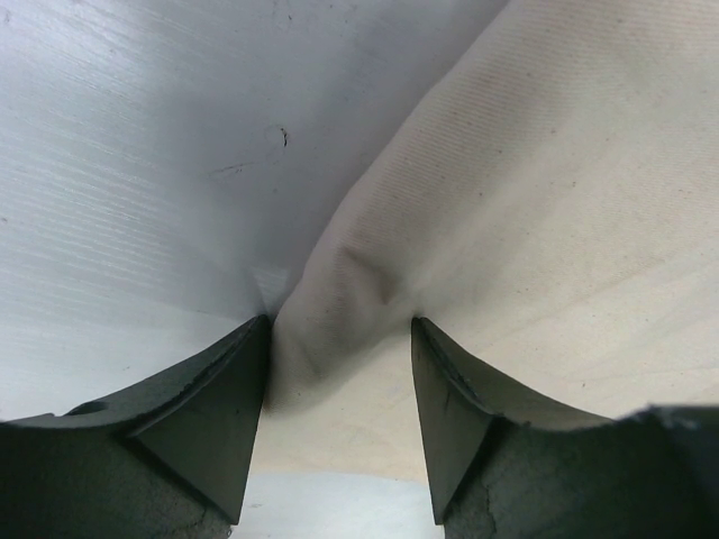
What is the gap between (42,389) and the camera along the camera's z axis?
160mm

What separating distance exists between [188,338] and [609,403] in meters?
0.191

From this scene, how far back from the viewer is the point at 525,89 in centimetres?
9.0

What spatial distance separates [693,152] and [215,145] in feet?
0.382

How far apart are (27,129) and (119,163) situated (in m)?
0.018

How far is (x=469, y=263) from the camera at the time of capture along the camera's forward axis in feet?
0.426

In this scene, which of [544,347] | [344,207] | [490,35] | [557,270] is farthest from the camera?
[544,347]

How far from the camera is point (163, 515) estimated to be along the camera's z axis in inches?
2.76

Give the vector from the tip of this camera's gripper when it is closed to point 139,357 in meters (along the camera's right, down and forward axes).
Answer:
(-0.070, 0.012, 0.002)

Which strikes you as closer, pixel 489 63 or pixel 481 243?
pixel 489 63

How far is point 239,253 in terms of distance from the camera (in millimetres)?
120

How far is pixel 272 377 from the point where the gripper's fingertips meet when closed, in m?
0.030

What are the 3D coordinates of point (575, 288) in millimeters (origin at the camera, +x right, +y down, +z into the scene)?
(72, 4, 144)

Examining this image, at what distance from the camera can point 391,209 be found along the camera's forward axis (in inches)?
4.31

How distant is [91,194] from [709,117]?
146mm

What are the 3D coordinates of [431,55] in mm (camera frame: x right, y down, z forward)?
(15, -43, 86)

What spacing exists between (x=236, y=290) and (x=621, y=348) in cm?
15.0

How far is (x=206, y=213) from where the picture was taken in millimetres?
110

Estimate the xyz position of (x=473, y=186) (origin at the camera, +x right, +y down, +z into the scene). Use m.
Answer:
(0.028, -0.021, 0.106)

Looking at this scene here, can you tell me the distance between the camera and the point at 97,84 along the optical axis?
3.34 inches

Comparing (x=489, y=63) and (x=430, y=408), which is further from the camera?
(x=430, y=408)

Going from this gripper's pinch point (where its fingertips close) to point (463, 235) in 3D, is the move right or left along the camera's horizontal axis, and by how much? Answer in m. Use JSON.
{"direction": "right", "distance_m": 0.034}

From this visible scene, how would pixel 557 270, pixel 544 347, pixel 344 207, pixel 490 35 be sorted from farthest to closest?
1. pixel 544 347
2. pixel 557 270
3. pixel 344 207
4. pixel 490 35

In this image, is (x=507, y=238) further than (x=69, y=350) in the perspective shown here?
No

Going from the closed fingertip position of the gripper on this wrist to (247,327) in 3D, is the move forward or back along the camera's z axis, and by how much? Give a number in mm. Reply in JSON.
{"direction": "back", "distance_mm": 20}

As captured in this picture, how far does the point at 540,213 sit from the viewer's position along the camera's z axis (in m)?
0.119
